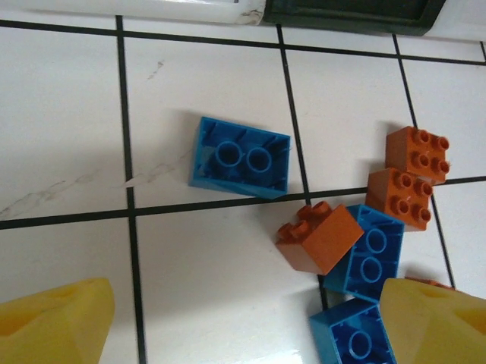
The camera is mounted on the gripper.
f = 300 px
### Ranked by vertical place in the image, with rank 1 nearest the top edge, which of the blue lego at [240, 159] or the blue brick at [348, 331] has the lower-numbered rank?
The blue lego

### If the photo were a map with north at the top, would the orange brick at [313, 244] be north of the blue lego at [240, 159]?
No

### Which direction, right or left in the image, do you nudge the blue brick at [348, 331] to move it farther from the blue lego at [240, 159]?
Right

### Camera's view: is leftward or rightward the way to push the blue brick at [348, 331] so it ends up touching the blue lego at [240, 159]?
Leftward

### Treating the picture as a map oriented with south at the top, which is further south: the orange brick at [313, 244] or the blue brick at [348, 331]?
The orange brick

